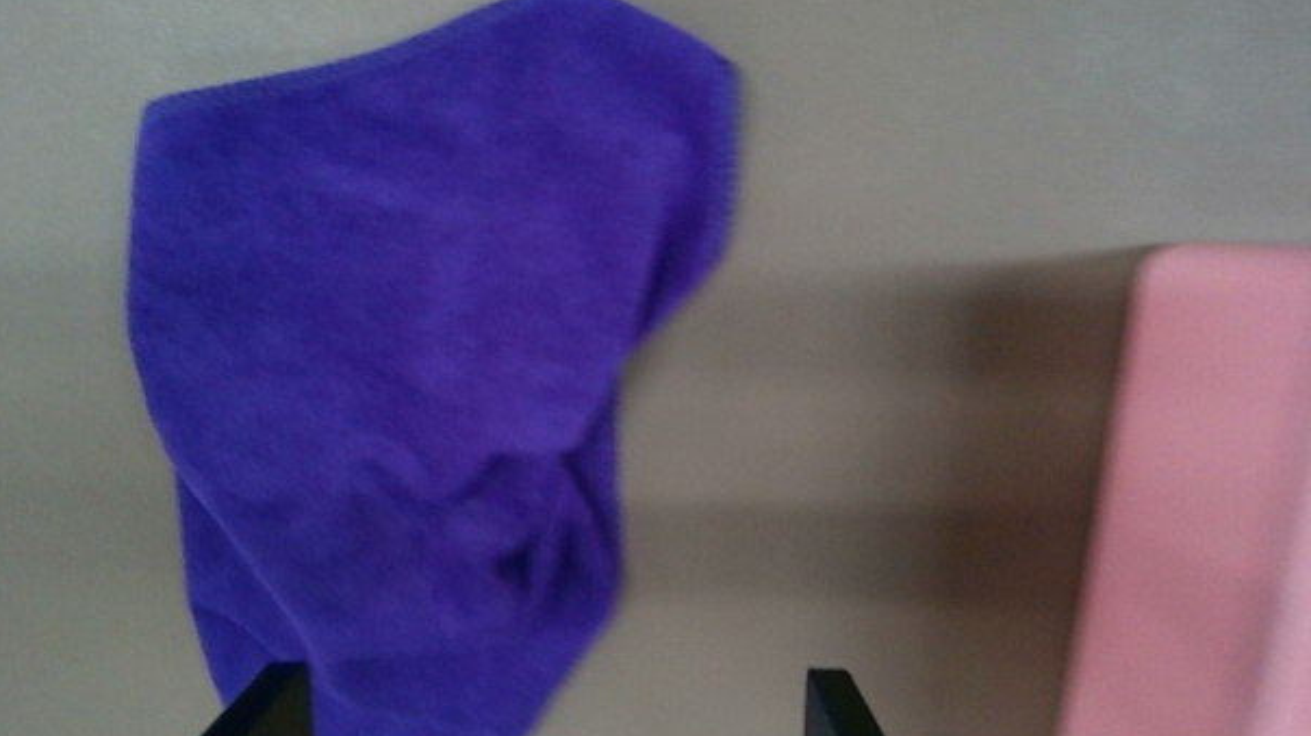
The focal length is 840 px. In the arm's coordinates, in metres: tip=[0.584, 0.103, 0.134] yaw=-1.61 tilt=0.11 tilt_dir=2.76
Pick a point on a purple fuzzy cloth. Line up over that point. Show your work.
Purple fuzzy cloth: pixel (406, 255)
Spot straight below the gripper: (601, 465)
Error right in the picture ≈ -0.063 m
Error up in the picture ≈ 0.074 m
Picture right, in the arm's axes = (cos(yaw), sin(yaw)) = (cos(-1.61), sin(-1.61)) = (-0.039, -0.999)
Picture up, in the arm's axes = (-sin(yaw), cos(yaw)) = (0.999, -0.039)
Move = error right × picture right + error up × picture up = -0.063 × (-0.039, -0.999) + 0.074 × (0.999, -0.039) = (0.076, 0.060) m
Goal = tip + move = (0.584, 0.103) + (0.076, 0.060) = (0.660, 0.163) m
Distance to move = √(0.076² + 0.060²) = 0.097 m
Lined up to begin with (within 0.02 m)? 0.097 ≥ 0.02, so no
